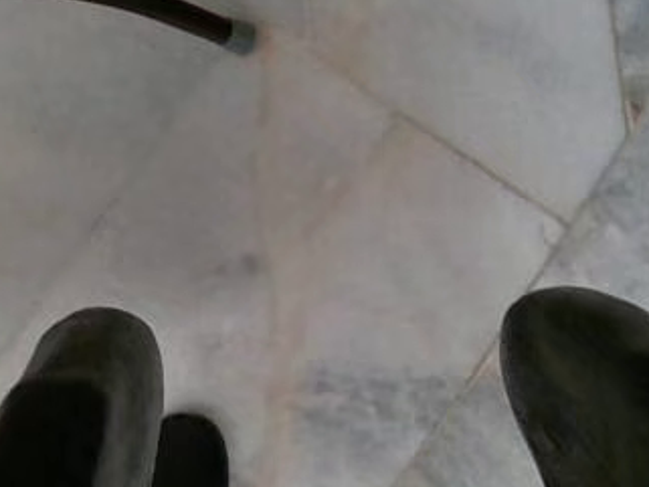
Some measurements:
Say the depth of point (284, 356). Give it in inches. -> 25.8 in.
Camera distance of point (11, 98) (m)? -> 0.651 m.
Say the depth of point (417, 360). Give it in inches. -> 26.3 in.
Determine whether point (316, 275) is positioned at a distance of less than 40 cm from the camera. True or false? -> False.
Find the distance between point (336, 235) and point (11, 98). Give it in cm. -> 29.1 cm.
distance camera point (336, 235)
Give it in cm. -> 67.1 cm.
